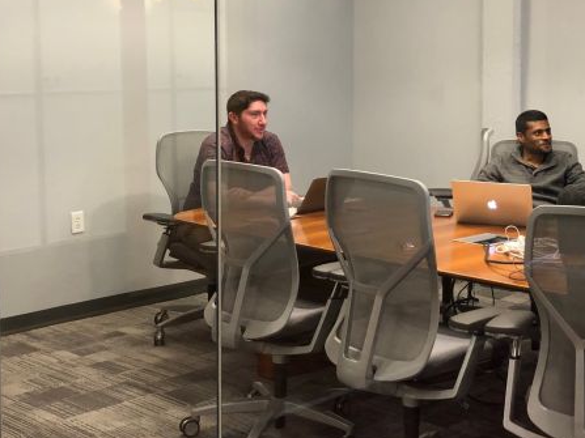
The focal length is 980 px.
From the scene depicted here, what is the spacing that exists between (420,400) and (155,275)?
76 cm

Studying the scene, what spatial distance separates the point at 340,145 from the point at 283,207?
35 cm

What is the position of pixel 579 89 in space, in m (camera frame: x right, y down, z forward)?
(0.48, -0.22, 1.61)

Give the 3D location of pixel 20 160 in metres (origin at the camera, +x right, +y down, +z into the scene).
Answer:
(-0.78, -0.17, 2.91)

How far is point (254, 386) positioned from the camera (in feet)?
8.18

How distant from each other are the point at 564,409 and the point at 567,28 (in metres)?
0.97

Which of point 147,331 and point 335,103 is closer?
point 335,103

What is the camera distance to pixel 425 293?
255 centimetres

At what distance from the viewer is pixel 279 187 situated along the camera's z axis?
7.72 ft

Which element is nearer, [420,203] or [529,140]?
[529,140]

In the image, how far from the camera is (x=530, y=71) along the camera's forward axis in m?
1.63

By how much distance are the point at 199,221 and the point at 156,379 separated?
1.46 feet

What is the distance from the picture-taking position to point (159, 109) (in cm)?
253

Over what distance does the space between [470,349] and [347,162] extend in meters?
0.63

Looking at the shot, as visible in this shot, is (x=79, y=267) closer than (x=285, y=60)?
No

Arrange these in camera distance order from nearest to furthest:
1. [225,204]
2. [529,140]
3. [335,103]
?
[529,140], [335,103], [225,204]

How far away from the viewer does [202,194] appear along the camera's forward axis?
2.50 m

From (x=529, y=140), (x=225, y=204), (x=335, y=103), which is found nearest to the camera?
(x=529, y=140)

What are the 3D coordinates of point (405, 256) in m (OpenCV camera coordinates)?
(0.30, 0.10, 2.59)

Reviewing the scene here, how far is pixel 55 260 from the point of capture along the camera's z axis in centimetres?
275

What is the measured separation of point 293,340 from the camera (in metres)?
2.58

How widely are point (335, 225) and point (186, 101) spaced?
478 millimetres

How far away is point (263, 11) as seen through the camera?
2.19 meters
